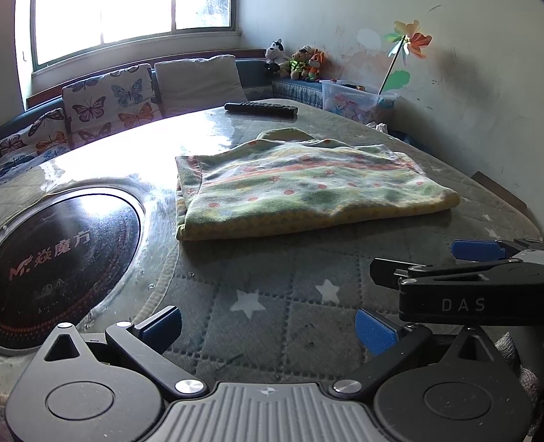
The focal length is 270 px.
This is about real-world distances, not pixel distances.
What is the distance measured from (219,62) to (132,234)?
1842 millimetres

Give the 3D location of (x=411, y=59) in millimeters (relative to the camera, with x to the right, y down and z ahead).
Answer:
(809, -970, 1232)

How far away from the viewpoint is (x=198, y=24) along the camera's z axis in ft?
7.151

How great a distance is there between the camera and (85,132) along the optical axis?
1.302 metres

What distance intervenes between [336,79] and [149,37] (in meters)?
1.791

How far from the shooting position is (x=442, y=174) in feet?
1.334

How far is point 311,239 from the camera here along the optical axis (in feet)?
0.849

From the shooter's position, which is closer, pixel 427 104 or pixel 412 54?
pixel 412 54

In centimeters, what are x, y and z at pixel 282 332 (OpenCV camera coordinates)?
(0.7, 7.7, 17.5)

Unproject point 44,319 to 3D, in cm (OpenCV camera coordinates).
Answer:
(-19.7, 7.9, 16.1)

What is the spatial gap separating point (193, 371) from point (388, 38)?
174.8 cm

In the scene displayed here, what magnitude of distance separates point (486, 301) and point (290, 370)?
121mm

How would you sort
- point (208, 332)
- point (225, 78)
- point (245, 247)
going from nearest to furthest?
1. point (208, 332)
2. point (245, 247)
3. point (225, 78)

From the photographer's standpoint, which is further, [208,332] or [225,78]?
[225,78]

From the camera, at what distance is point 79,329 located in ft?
0.531

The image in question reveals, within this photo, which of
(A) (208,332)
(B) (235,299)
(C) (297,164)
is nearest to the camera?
(A) (208,332)

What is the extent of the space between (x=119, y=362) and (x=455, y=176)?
52.8 cm

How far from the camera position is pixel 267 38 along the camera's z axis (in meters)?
2.109

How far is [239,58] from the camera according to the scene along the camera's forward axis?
213.4 centimetres

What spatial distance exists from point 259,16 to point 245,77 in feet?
2.925

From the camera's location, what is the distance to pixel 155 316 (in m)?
0.120

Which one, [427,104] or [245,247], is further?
[427,104]

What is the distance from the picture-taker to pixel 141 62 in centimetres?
182.5
